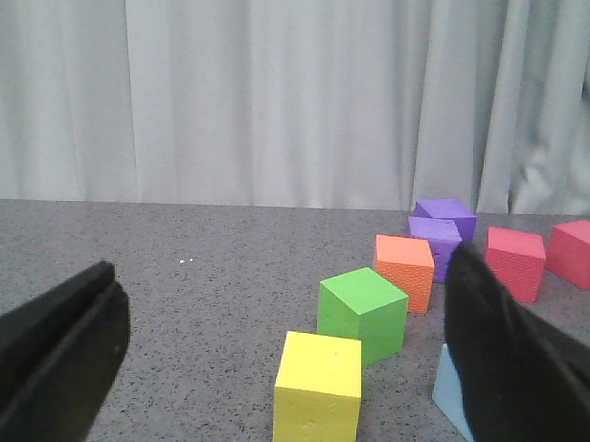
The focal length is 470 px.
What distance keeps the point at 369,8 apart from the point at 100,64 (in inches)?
15.75

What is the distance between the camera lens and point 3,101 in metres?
0.71

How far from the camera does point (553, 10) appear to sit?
66.3 centimetres

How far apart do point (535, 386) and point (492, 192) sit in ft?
2.47

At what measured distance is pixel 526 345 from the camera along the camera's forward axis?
7.7 centimetres

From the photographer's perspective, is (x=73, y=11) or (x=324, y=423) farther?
(x=73, y=11)

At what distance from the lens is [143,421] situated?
0.38m

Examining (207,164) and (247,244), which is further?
(207,164)

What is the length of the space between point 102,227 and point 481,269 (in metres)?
0.67

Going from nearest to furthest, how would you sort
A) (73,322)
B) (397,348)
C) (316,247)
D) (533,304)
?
(73,322) < (397,348) < (533,304) < (316,247)

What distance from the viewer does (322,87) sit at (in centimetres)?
70.2

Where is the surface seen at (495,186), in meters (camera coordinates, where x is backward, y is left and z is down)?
(-0.763, -0.326, -0.057)

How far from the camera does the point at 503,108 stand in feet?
2.30

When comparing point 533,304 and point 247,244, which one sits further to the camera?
point 247,244

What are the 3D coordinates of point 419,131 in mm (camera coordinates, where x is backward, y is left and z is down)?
(-713, -191, -137)

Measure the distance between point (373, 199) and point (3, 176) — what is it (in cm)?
59.3

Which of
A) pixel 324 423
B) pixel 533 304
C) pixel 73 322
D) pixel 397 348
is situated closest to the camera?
pixel 73 322

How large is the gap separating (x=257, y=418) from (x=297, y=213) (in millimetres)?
403

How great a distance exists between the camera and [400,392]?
41.4cm

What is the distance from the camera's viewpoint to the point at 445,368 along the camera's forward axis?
383mm

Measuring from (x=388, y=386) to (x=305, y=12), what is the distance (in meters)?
0.51

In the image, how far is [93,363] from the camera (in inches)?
3.31

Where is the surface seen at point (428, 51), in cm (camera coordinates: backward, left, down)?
(-66.9, -19.3, -24.6)
